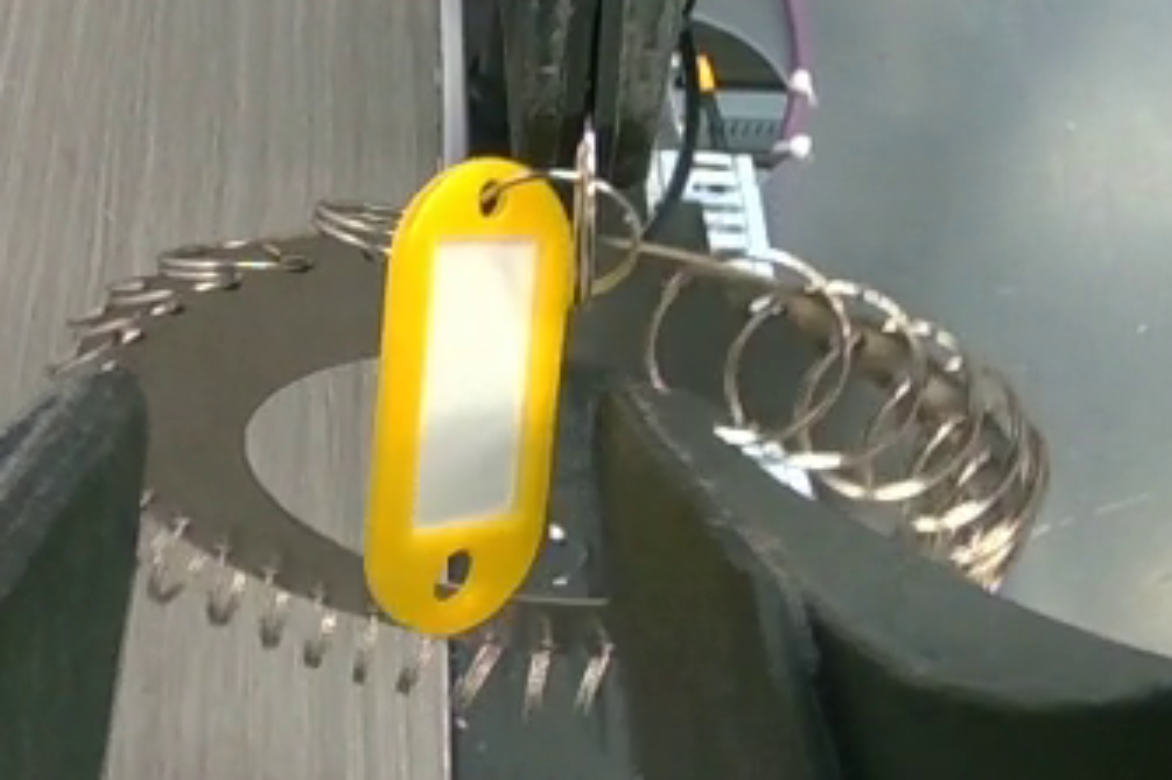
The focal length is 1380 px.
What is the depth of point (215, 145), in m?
0.552
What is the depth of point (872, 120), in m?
0.579
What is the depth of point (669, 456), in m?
0.112
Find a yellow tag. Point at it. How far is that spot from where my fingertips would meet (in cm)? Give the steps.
Where the fingertips would meet: at (363, 396), depth: about 14.9 cm
Yellow tag: at (481, 246), depth: about 13.5 cm
Ahead = object depth - fingertip depth = 13.5 - 14.9 = -1.4 cm
Right of the fingertips: about 1.2 cm
Down from the fingertips: about -1.6 cm
Straight-line distance = sqrt(ahead^2 + right^2 + down^2) = sqrt((-1.4)^2 + 1.2^2 + (-1.6)^2) = 2.4 cm
